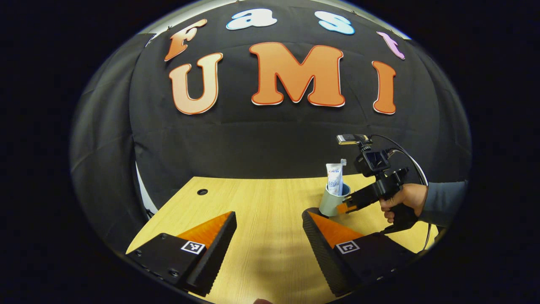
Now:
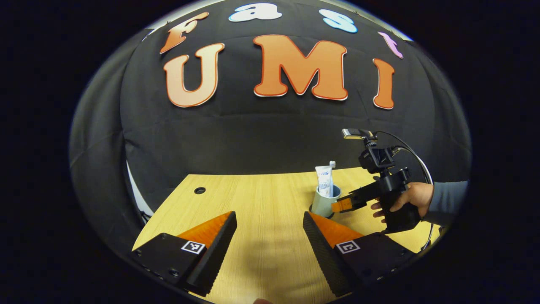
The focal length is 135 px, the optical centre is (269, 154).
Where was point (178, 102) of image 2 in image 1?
[183, 109]
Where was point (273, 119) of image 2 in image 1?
[271, 126]
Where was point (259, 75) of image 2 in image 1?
[256, 84]
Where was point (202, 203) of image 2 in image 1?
[204, 204]
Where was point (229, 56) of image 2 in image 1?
[228, 65]
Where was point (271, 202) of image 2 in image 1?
[267, 205]
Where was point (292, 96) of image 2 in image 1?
[289, 104]
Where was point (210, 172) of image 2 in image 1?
[214, 176]
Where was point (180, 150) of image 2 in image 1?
[186, 154]
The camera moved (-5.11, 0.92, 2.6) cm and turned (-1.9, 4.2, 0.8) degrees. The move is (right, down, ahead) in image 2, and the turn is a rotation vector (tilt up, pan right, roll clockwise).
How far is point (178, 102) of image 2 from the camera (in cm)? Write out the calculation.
In image 1: (183, 109)
Lens distortion: too large to triangulate
Depth ~ 47.8 cm
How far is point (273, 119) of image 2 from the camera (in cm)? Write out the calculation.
In image 1: (271, 126)
Lens distortion: too large to triangulate
Depth ~ 54.0 cm
